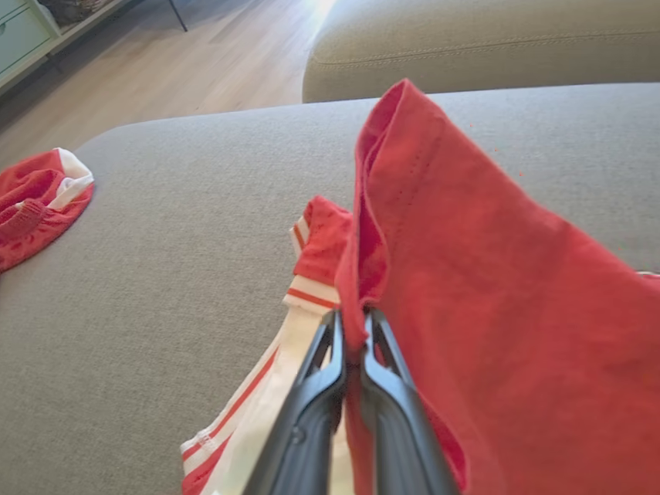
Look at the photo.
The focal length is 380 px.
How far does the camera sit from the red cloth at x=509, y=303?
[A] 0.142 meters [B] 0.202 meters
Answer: [A] 0.142 meters
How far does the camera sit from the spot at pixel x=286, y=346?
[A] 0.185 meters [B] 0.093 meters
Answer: [A] 0.185 meters
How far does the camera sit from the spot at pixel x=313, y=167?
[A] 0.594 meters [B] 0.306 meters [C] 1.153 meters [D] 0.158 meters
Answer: [B] 0.306 meters
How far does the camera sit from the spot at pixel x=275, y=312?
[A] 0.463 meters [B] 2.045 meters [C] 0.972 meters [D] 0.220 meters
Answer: [D] 0.220 meters
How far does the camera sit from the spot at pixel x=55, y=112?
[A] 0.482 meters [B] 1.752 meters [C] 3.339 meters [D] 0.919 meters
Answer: [B] 1.752 meters
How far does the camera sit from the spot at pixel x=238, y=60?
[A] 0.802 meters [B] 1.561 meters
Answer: [B] 1.561 meters
